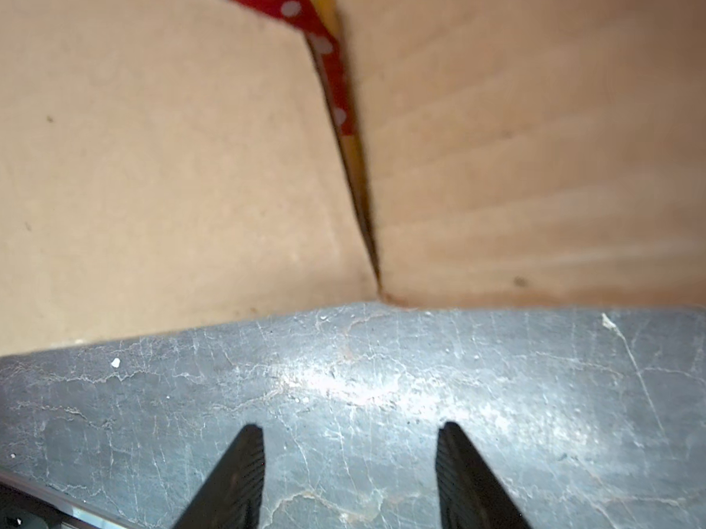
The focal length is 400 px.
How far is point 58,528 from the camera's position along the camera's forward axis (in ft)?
1.13

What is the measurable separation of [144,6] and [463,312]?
0.632 feet

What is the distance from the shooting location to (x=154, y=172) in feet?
0.24

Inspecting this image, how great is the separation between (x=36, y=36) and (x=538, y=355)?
0.732ft

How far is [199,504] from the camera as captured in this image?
0.243 ft

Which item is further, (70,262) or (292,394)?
(292,394)

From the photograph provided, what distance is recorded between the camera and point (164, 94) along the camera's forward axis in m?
0.07

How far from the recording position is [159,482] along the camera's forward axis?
0.30m

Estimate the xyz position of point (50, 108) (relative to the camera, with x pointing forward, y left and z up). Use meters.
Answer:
(0.075, 0.060, 0.029)

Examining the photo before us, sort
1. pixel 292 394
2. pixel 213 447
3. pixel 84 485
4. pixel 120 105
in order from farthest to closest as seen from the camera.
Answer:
1. pixel 84 485
2. pixel 213 447
3. pixel 292 394
4. pixel 120 105

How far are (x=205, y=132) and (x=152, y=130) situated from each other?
1.1 centimetres

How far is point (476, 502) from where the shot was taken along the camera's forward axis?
0.239 ft

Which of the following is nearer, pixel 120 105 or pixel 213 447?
pixel 120 105

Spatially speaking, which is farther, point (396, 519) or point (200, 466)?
point (200, 466)

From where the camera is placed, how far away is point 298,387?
0.26 metres

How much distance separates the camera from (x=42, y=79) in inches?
2.90

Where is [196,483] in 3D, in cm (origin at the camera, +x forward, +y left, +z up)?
(29.3, 11.0, -14.2)

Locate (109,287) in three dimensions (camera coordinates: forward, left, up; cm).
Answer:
(8.4, 5.2, -0.4)

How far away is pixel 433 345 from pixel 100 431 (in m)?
0.27

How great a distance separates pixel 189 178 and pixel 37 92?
0.04 m

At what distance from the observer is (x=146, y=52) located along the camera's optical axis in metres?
0.07

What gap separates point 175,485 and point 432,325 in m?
0.22

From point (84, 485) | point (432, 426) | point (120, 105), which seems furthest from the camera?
point (84, 485)
